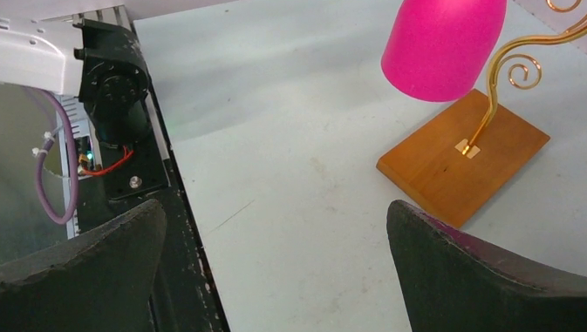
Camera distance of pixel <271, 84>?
562 millimeters
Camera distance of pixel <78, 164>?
452 millimeters
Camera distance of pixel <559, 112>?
570 millimeters
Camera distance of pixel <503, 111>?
532 millimeters
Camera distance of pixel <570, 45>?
671 millimeters
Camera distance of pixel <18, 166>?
447 millimeters
